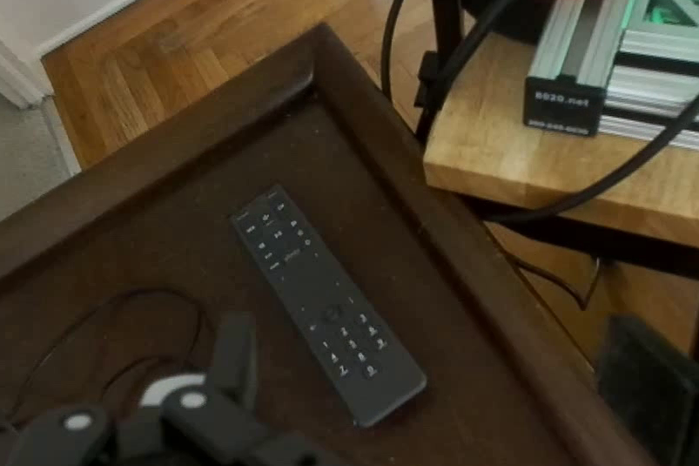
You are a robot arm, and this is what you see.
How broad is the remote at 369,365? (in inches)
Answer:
1.7in
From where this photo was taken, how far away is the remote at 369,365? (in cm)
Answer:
36.5cm
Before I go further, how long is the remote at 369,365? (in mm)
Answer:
162mm
